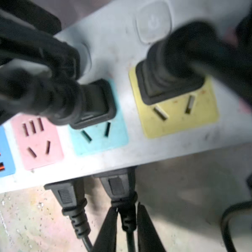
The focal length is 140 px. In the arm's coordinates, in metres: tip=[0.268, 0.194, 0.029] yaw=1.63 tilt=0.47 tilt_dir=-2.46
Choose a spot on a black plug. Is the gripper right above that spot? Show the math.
Black plug: at (94, 102)
Spot straight below the gripper: (123, 210)
Gap right in the image ≈ -0.008 m
Gap up in the image ≈ 0.065 m
Image right, in the arm's axes = (cos(yaw), sin(yaw)) = (cos(1.63), sin(1.63)) = (-0.059, 0.998)
Image up, in the arm's axes = (-sin(yaw), cos(yaw)) = (-0.998, -0.059)
Move = gap right · image right + gap up · image up = -0.008 · (-0.059, 0.998) + 0.065 · (-0.998, -0.059) = (-0.064, -0.012) m
Goal = tip + move = (0.268, 0.194) + (-0.064, -0.012) = (0.204, 0.182) m
Length of the move = √((-0.064)² + (-0.012)²) = 0.065 m
Lined up (within 0.02 m)? 0.065 ≥ 0.02, so no
